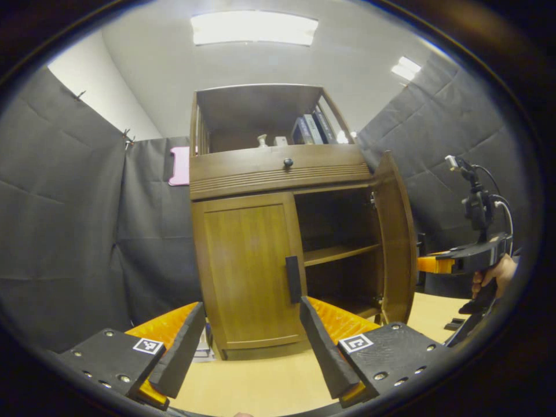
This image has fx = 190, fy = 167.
1. From the camera, how far is the spot at pixel (312, 273)?
It's roughly 0.71 meters from the lens.
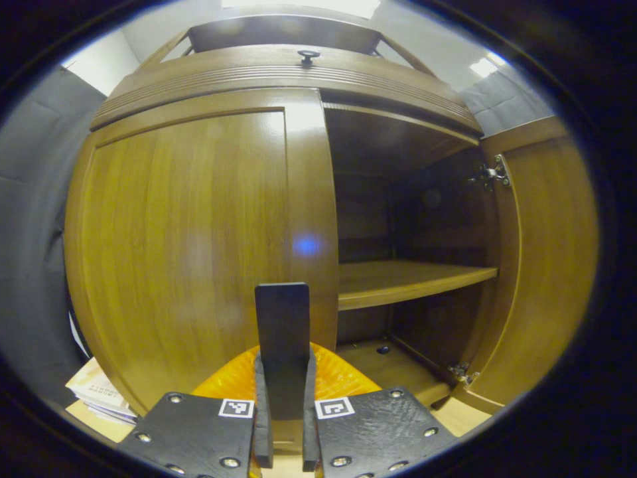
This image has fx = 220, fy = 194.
2. From the camera, how far is the spot at pixel (213, 103)?
It's roughly 0.14 meters from the lens.
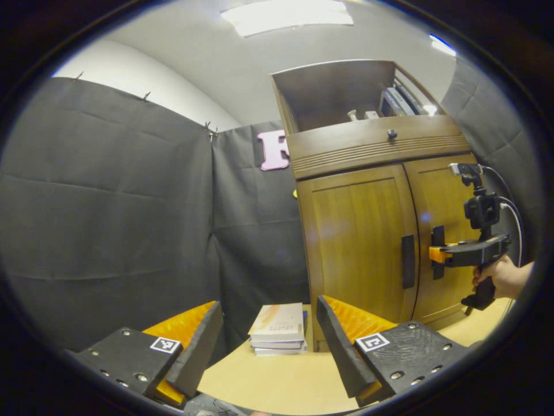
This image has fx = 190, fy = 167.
3. From the camera, how far is the spot at pixel (232, 164)?
It's roughly 1.11 meters from the lens.
